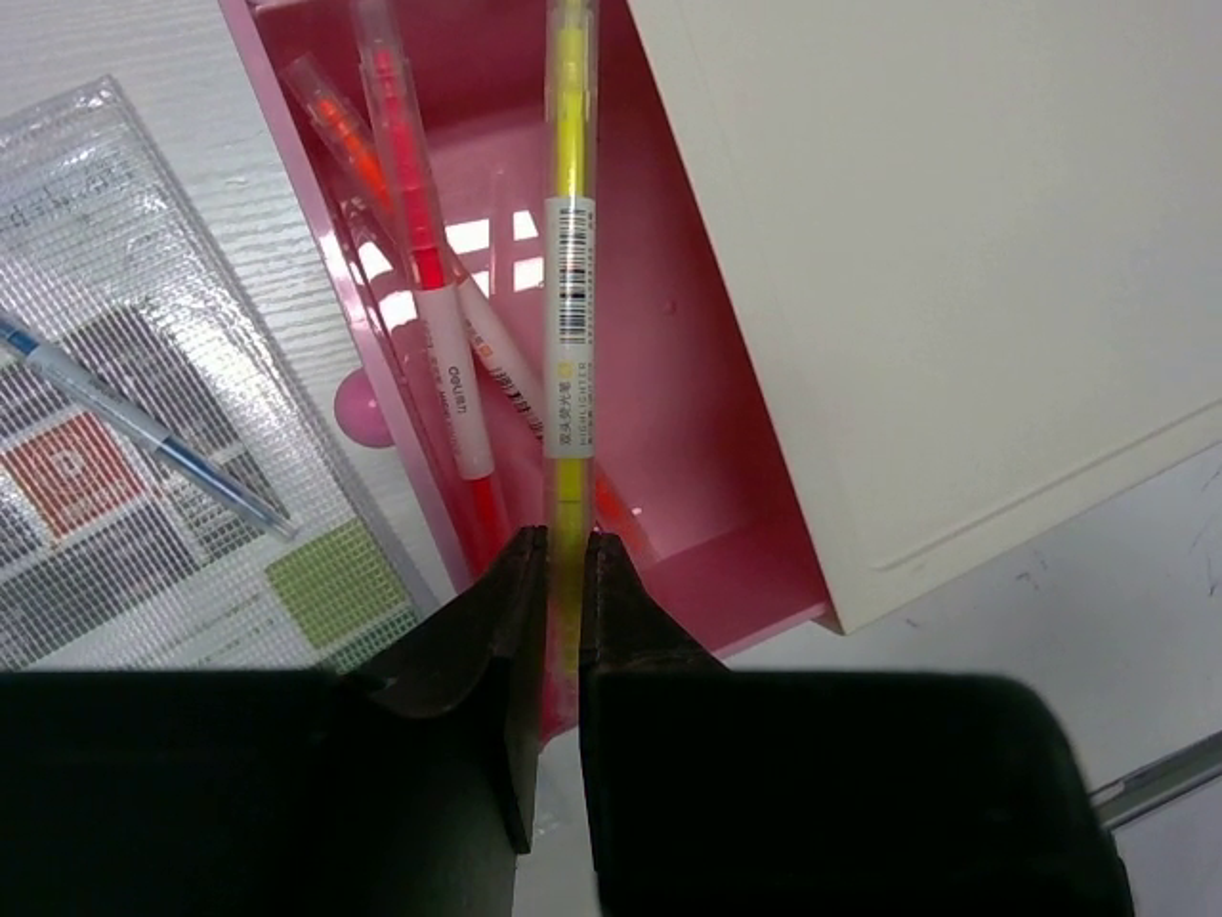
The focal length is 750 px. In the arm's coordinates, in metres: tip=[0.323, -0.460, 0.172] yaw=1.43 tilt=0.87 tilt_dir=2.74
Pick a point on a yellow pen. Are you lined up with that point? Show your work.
Yellow pen: pixel (575, 463)
Going straight down, the gripper lands at: (569, 550)
Gap right in the image ~ -0.001 m
Gap up in the image ~ 0.018 m
Image right, in the arm's axes = (cos(yaw), sin(yaw)) = (cos(1.43), sin(1.43)) = (0.140, 0.990)
Image up, in the arm's axes = (-sin(yaw), cos(yaw)) = (-0.990, 0.140)
Move = gap right * image right + gap up * image up = -0.001 * (0.140, 0.990) + 0.018 * (-0.990, 0.140) = (-0.018, 0.002) m
New position = tip + move = (0.323, -0.460) + (-0.018, 0.002) = (0.305, -0.458) m
Length of the move = sqrt((-0.018)**2 + 0.002**2) = 0.018 m
Lined up (within 0.02 m)? 0.018 < 0.02, so yes
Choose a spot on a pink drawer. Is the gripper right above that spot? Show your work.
Pink drawer: pixel (690, 449)
Going straight down, the gripper lands at: (569, 550)
Gap right in the image ~ 0.053 m
Gap up in the image ~ 0.018 m
Image right, in the arm's axes = (cos(yaw), sin(yaw)) = (cos(1.43), sin(1.43)) = (0.140, 0.990)
Image up, in the arm's axes = (-sin(yaw), cos(yaw)) = (-0.990, 0.140)
Move = gap right * image right + gap up * image up = 0.053 * (0.140, 0.990) + 0.018 * (-0.990, 0.140) = (-0.010, 0.055) m
New position = tip + move = (0.323, -0.460) + (-0.010, 0.055) = (0.313, -0.405) m
Length of the move = sqrt((-0.010)**2 + 0.055**2) = 0.056 m
Lined up (within 0.02 m)? 0.056 >= 0.02, so no
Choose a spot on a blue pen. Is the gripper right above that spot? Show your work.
Blue pen: pixel (44, 358)
Going straight down, the gripper lands at: (569, 550)
Gap right in the image ~ -0.144 m
Gap up in the image ~ 0.048 m
Image right, in the arm's axes = (cos(yaw), sin(yaw)) = (cos(1.43), sin(1.43)) = (0.140, 0.990)
Image up, in the arm's axes = (-sin(yaw), cos(yaw)) = (-0.990, 0.140)
Move = gap right * image right + gap up * image up = -0.144 * (0.140, 0.990) + 0.048 * (-0.990, 0.140) = (-0.068, -0.136) m
New position = tip + move = (0.323, -0.460) + (-0.068, -0.136) = (0.255, -0.596) m
Length of the move = sqrt((-0.068)**2 + (-0.136)**2) = 0.152 m
Lined up (within 0.02 m)? 0.152 >= 0.02, so no
